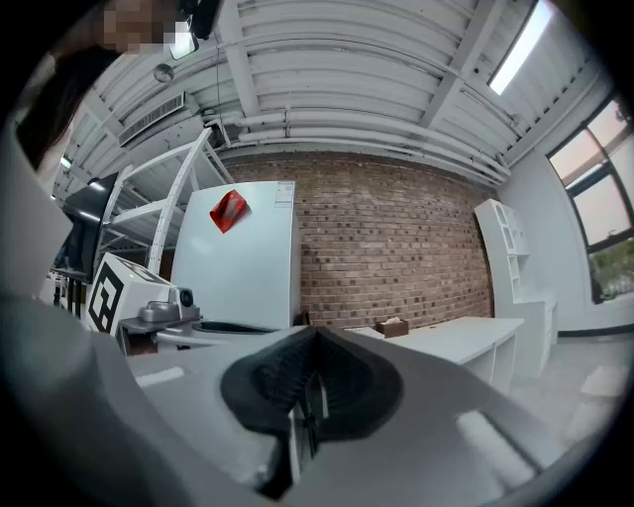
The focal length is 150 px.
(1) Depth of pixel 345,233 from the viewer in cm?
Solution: 125 cm
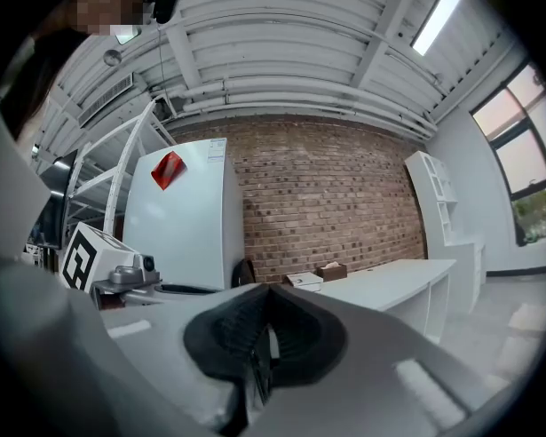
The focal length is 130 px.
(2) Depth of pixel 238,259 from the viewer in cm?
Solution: 73 cm
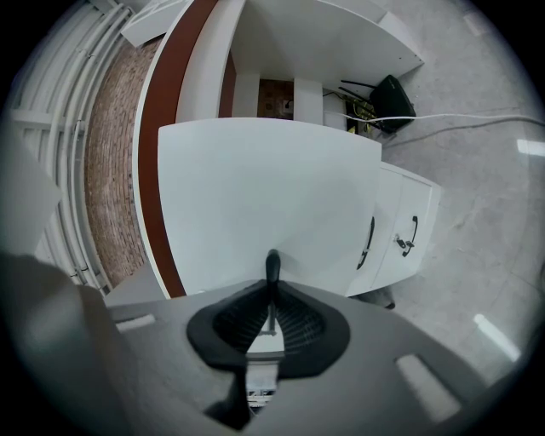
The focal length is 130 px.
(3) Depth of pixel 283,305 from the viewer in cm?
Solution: 9 cm
